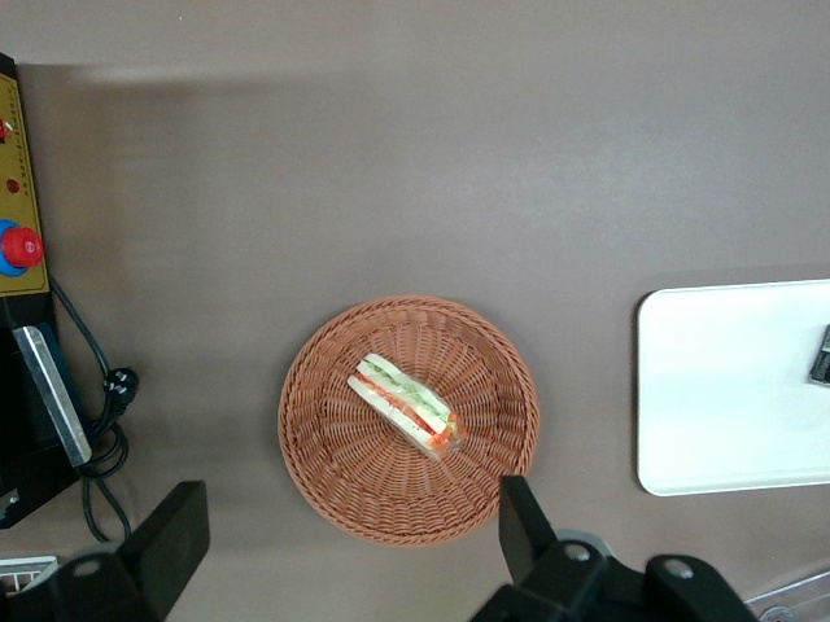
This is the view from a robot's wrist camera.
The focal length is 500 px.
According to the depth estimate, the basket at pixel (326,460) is 60 centimeters from the camera.
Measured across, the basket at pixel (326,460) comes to 29 centimeters.
